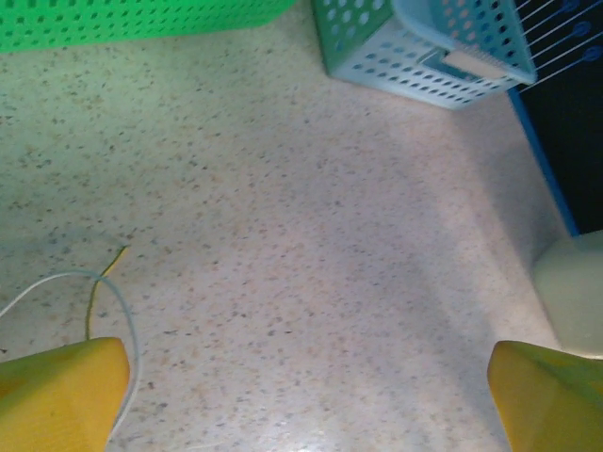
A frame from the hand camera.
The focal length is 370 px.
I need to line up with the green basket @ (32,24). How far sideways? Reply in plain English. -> It's 11.8 cm left.
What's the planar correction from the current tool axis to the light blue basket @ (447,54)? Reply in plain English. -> It's 10.6 cm right and 6.3 cm up.
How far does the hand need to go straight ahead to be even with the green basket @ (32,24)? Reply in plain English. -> Still 10.8 cm.
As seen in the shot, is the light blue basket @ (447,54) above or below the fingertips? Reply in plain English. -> The light blue basket @ (447,54) appears above the fingertips in the shot.
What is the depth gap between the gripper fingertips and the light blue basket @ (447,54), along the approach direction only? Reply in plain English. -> About 24.2 cm.
